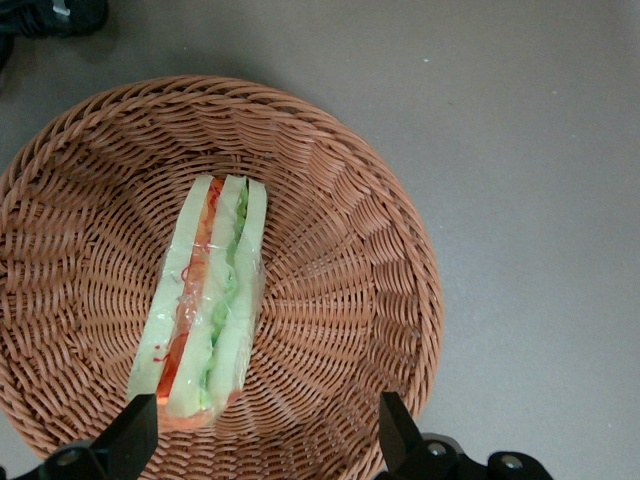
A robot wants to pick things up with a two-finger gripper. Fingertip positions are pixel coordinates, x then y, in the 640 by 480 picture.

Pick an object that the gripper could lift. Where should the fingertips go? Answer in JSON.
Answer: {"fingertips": [[116, 353], [280, 365]]}

